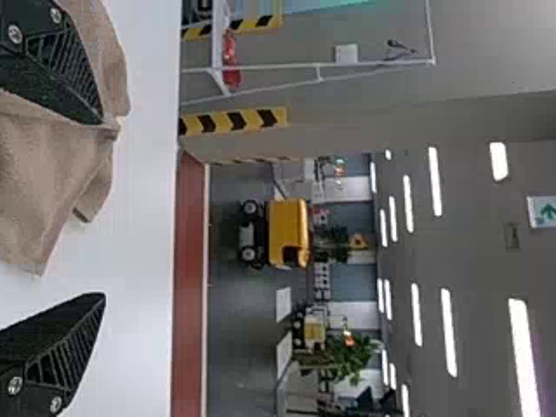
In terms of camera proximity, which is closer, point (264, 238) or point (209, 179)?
point (209, 179)

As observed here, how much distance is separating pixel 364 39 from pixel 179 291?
6.243 ft

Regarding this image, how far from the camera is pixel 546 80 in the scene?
1993mm

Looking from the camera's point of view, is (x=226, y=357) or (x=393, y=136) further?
(x=226, y=357)

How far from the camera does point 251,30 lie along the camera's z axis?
7.871 feet

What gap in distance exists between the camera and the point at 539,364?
355.0 centimetres

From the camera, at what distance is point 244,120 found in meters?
2.24

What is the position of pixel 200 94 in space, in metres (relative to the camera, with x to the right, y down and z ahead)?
(-0.492, -0.718, 2.344)

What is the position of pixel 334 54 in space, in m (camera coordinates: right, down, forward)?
(0.331, -0.918, 2.273)

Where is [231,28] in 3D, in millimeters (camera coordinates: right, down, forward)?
(-296, -1137, 2355)

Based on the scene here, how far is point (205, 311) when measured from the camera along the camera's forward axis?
279.4 centimetres

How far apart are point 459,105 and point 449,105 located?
52mm

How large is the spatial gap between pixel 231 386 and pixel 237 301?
2.472ft

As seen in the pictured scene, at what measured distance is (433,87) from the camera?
2097 mm

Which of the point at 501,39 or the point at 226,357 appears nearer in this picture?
the point at 501,39

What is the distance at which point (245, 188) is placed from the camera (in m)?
4.13

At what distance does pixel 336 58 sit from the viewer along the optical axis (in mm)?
2251

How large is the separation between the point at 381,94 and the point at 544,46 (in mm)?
825

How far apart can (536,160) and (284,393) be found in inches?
180.61

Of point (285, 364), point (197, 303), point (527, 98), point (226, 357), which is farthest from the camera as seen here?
point (285, 364)

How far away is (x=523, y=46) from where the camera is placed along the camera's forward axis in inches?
80.72

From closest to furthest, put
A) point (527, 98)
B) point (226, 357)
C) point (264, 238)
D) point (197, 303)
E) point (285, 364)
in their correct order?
1. point (527, 98)
2. point (197, 303)
3. point (226, 357)
4. point (264, 238)
5. point (285, 364)

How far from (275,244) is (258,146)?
1.83 m
